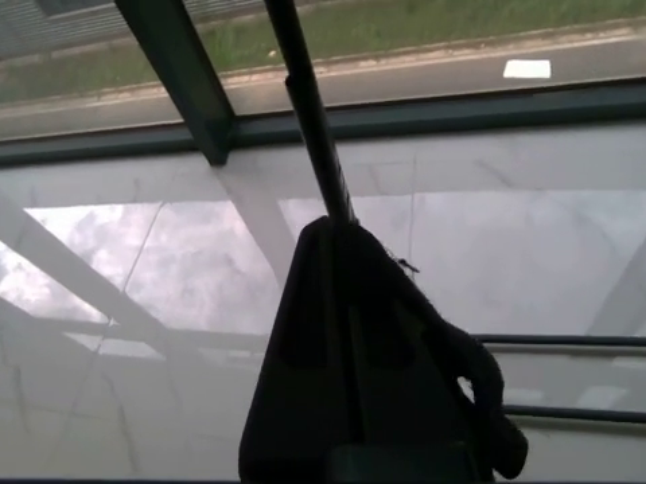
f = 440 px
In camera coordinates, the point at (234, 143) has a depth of 1.109 meters.
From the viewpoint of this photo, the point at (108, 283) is 0.981 meters away.
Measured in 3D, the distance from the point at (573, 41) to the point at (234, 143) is 0.792 meters.
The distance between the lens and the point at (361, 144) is 1.033 meters.
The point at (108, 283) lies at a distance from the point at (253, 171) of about 0.435 meters.
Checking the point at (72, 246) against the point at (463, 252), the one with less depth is the point at (463, 252).
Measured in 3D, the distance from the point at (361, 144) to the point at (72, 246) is 0.771 meters.
